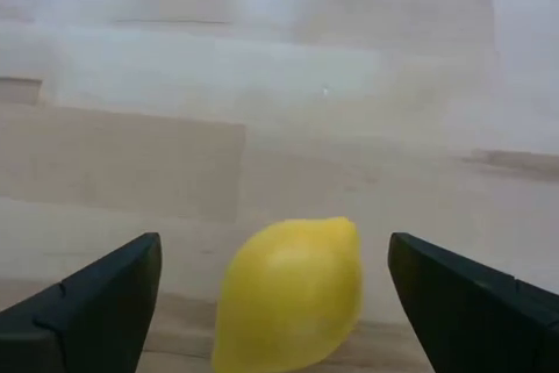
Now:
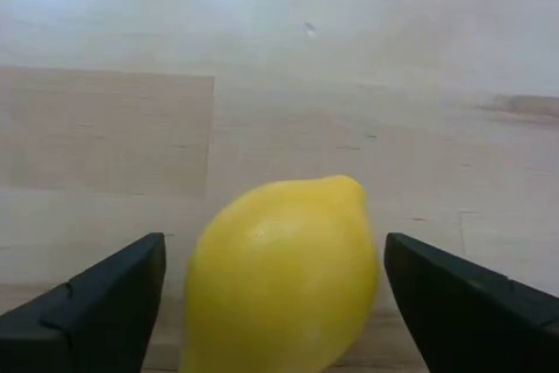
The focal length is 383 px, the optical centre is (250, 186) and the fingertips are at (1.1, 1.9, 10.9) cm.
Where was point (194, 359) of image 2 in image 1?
[223, 348]
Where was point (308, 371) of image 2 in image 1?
[309, 360]
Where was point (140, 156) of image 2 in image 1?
[184, 187]
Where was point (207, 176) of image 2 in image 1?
[237, 206]
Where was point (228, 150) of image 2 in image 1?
[254, 185]
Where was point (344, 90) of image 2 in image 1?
[351, 141]
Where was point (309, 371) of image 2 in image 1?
[310, 360]
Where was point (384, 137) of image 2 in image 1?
[380, 181]
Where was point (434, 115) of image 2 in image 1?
[424, 165]
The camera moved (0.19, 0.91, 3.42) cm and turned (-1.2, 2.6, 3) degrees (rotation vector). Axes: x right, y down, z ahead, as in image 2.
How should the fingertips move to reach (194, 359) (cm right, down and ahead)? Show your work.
In image 1: (223, 348)
Lens distortion: small
With the camera's turn undone = (223, 348) rotated by (1.2, -2.6, -3) degrees = (214, 341)
Shift in x = 214 - 194 = 20 px
Pixels from centre = 214 - 250 = -36 px
Depth = (focal length × move right - pixels from centre × move ahead) / shift = (383 × 0.19 - (-36) × 3.42) / 20 = (72.77 - (-123.12)) / 20 = 195.89 / 20 = 9.8 cm
Right of the camera = (x - centre x) × depth / focal length = (194 - 250) × 9.8 / 383 = -1.4 cm
Down from the camera = (y - centre y) × depth / focal length = (359 - 186) × 9.8 / 383 = 4.4 cm
Offset = (right, down, depth) - fingertips = (-1.4, 4.4, 9.8) - (1.1, 1.9, 10.9) = (-2.5, 2.5, -1.1) cm
Between the fingers? no
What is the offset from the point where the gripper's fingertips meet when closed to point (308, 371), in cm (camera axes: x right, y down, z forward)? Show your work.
In image 1: (309, 360)
Lens distortion: small
With the camera's turn undone = (309, 360) rotated by (1.2, -2.6, -3) degrees = (300, 347)
Shift in y = 347 - 371 = -24 px
Pixels from centre = 347 - 186 = 161 px
Depth = (focal length × move down - pixels from centre × move ahead) / shift = (383 × 0.91 - 161 × 3.42) / (-24) = (348.53 - 550.62) / (-24) = -202.09 / (-24) = 8.4 cm
Right of the camera = (x - centre x) × depth / focal length = (308 - 250) × 8.4 / 383 = 1.3 cm
Down from the camera = (y - centre y) × depth / focal length = (371 - 186) × 8.4 / 383 = 4.1 cm
Offset = (right, down, depth) - fingertips = (1.3, 4.1, 8.4) - (1.1, 1.9, 10.9) = (0.2, 2.2, -2.5) cm
Between the fingers? maybe
